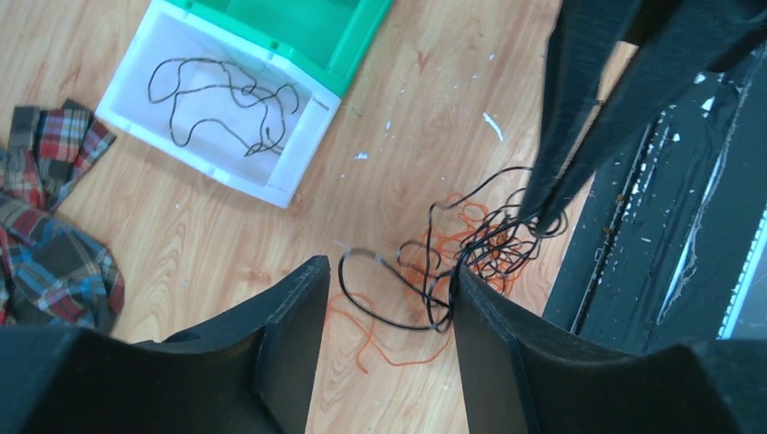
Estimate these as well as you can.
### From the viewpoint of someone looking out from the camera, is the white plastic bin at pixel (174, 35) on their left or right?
left

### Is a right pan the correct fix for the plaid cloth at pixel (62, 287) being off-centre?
no

